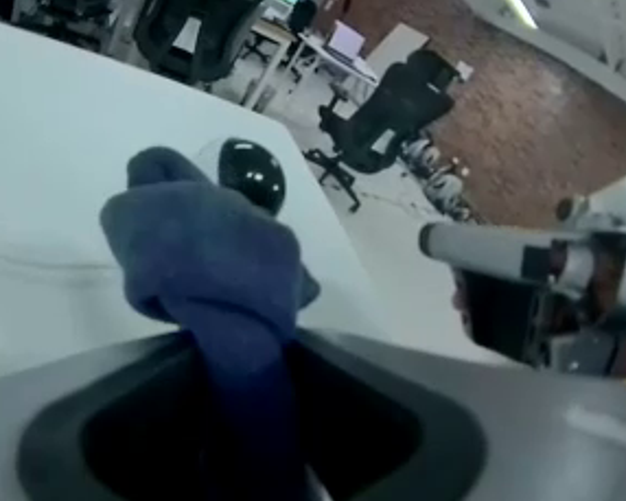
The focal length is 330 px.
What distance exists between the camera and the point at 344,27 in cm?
226.8

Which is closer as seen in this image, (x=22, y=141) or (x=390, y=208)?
(x=22, y=141)

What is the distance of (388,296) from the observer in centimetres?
192.7

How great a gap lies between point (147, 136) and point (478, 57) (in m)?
5.607

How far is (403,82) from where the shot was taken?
1650 millimetres

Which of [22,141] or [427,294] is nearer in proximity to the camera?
[22,141]

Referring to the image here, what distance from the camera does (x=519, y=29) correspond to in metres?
3.834

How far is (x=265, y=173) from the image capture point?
180 millimetres

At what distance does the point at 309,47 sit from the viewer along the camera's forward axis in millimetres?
2262

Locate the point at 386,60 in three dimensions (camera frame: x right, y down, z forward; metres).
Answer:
(1.462, -3.319, 5.359)

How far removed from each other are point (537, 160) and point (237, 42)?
13.611 feet

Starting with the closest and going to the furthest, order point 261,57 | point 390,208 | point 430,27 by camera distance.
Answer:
point 390,208 < point 261,57 < point 430,27

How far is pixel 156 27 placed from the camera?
1.140 metres

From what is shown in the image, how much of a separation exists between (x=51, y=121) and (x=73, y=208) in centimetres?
11.5

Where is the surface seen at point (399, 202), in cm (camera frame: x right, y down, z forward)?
(81.1, -42.9, 311.3)

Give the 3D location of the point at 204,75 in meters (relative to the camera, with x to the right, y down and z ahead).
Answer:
(-0.482, -0.807, 1.315)

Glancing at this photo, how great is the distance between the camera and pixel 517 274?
20.4 cm

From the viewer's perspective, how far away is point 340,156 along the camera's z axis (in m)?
1.994

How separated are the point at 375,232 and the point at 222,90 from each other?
1595 mm

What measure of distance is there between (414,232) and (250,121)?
2.534m

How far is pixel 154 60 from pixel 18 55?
1.186 m

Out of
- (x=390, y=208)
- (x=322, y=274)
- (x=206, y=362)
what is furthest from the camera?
(x=390, y=208)

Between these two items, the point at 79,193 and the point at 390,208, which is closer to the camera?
the point at 79,193
